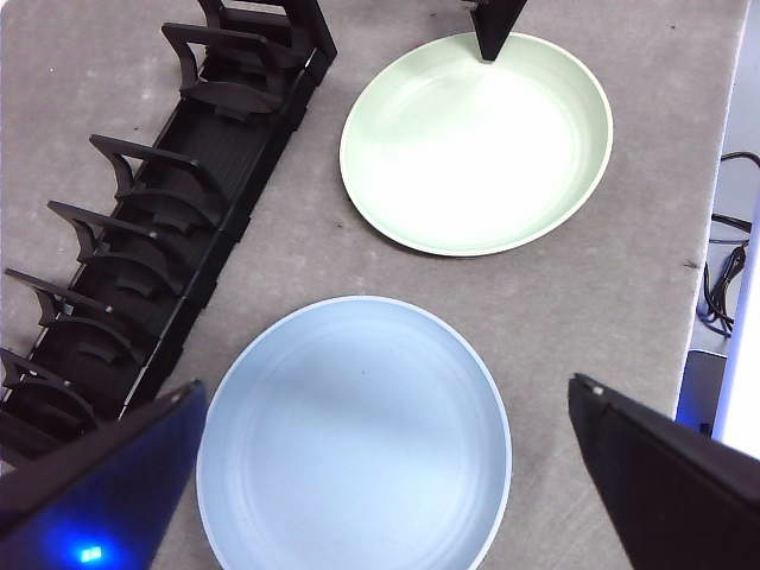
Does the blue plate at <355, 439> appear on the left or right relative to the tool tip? left
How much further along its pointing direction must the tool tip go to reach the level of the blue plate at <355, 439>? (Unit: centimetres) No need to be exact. 18
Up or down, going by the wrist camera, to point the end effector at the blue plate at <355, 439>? down
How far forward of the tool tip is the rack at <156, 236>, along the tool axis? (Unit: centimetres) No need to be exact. 24
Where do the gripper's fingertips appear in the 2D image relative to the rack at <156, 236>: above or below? below
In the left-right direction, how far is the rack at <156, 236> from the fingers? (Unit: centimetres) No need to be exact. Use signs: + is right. -16
